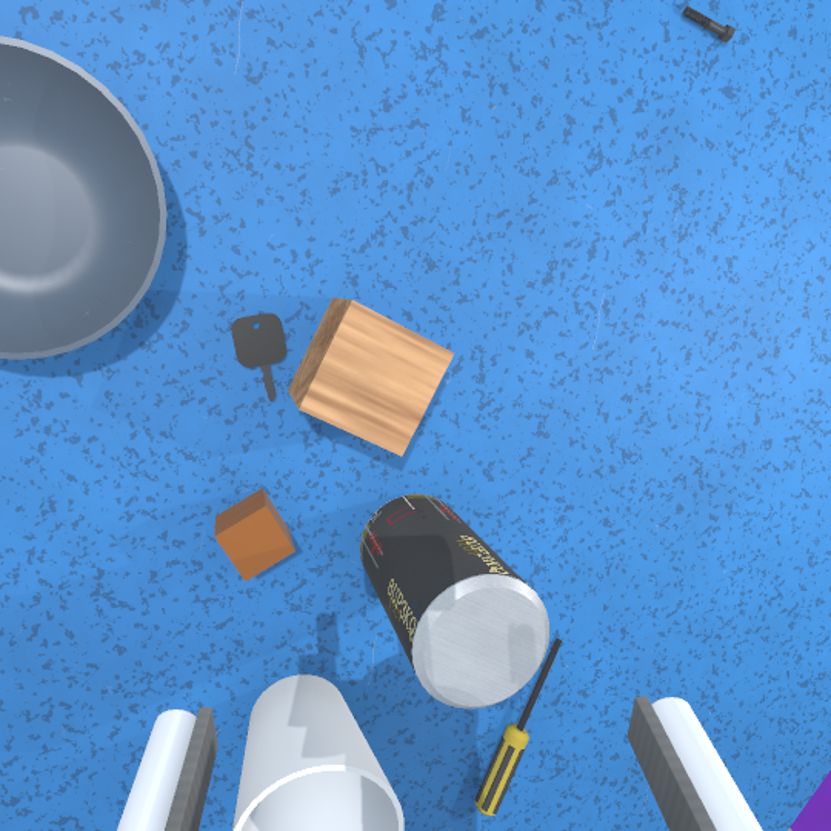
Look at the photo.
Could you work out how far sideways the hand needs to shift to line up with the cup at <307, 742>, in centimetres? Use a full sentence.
The arm's lateral step to align the jaws with the cup at <307, 742> is 4.1 centimetres to the left.

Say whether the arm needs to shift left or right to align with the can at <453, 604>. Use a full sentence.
To bring the tool in line with the can at <453, 604>, nudge it right.

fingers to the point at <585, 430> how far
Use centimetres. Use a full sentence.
Measured at the fingertips, my distance to the point at <585, 430> is 32.0 centimetres.

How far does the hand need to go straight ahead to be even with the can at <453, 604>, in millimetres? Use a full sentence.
Moving straight along its axis, the tool tip reaches the level of the can at <453, 604> after 130 millimetres.

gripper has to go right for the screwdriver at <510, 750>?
yes

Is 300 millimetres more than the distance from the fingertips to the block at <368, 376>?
yes

